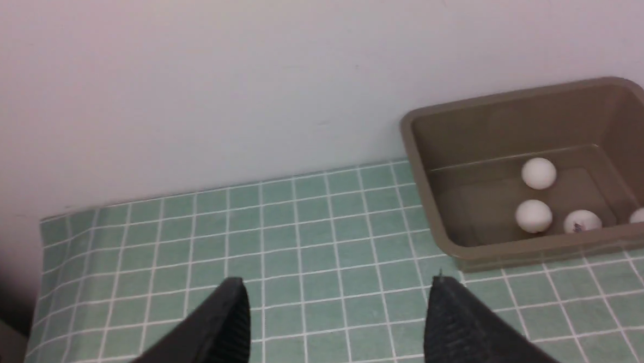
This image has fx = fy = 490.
Find the depth of pixel <178, 59>. [mm]

about 553 millimeters

What is the Euclidean distance between pixel <627, 177> and pixel <487, 256>, in mm?

about 282 millimeters

Tell me how far into the scene pixel <280, 279> sits, measured from the camera. [mm]

about 602 millimeters

